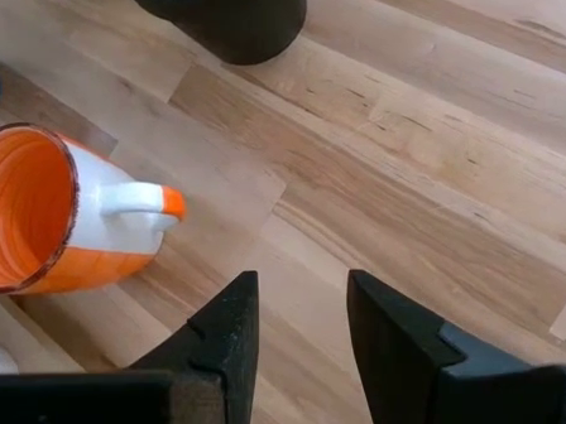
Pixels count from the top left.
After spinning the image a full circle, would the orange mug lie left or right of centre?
left
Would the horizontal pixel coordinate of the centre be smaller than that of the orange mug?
no
